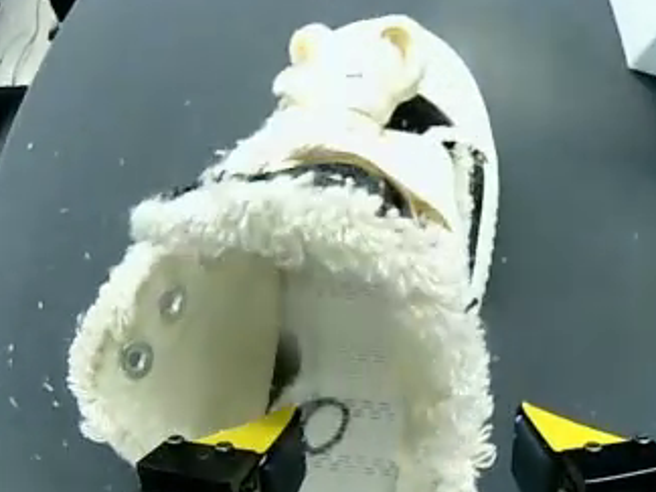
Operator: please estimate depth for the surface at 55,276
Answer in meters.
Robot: 0.202 m
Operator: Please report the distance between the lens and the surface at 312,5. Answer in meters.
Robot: 0.221 m
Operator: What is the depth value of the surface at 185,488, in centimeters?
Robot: 7.2 cm
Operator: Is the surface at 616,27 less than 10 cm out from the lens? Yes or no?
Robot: no
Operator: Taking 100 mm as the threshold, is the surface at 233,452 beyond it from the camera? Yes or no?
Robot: no
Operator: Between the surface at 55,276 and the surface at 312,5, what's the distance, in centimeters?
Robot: 20.7 cm
